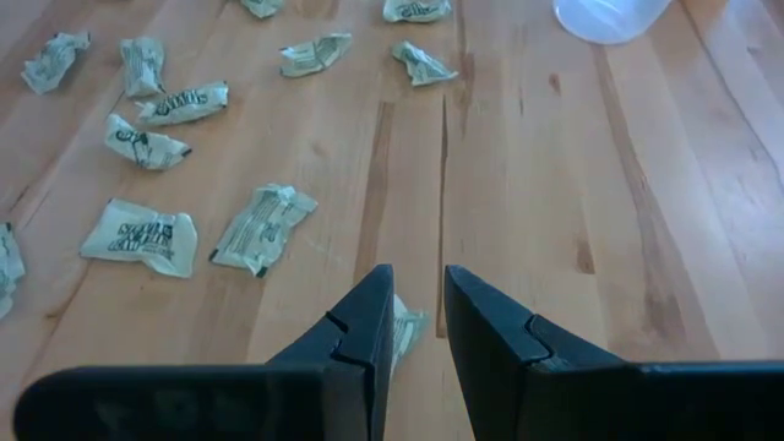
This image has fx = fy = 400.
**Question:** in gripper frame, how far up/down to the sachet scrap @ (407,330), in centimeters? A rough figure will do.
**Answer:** 6 centimeters down

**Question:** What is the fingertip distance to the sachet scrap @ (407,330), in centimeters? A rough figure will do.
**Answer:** roughly 9 centimeters

